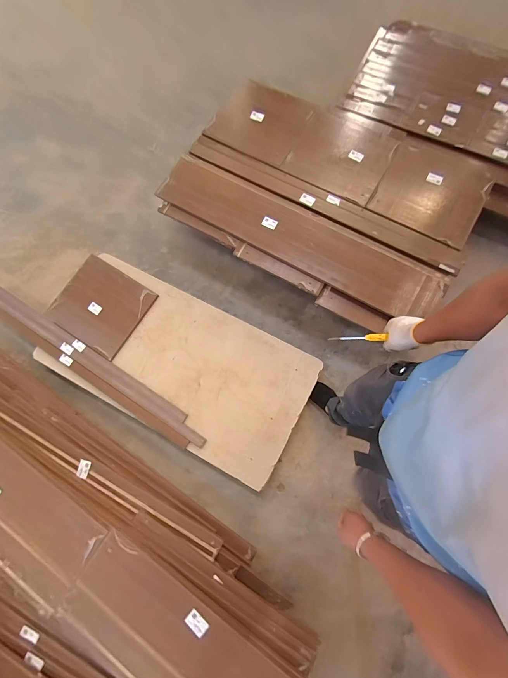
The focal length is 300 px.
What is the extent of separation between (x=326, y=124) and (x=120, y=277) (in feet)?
3.77

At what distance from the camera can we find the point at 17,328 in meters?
1.37

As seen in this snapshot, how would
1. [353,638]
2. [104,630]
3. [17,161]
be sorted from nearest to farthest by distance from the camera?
[104,630]
[353,638]
[17,161]

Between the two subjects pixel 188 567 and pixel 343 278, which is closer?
pixel 188 567

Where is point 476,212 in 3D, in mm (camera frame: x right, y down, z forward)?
(912, -519, 1238)

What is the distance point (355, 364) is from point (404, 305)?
1.163ft

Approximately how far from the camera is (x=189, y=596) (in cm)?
87.3

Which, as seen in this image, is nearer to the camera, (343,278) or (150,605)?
(150,605)

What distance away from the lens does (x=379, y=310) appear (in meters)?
1.17

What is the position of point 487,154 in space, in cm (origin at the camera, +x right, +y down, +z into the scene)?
(110.3, -87.0, 142.5)

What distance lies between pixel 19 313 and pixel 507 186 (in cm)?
227.3

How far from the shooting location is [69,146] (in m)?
1.60

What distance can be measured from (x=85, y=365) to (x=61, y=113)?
1471 mm

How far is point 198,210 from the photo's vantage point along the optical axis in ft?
4.17

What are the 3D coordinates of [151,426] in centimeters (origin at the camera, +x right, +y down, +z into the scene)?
(-42.7, 36.4, 126.2)

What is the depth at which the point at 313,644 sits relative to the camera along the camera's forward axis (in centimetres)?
89.9

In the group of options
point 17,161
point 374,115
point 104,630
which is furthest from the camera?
point 17,161

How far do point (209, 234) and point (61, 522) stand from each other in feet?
3.72

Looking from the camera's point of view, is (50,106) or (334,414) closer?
(334,414)

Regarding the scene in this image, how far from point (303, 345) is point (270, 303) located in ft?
0.85

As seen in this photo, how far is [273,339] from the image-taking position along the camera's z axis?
4.354ft

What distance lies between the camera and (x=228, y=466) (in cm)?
121.5

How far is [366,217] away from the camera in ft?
4.04
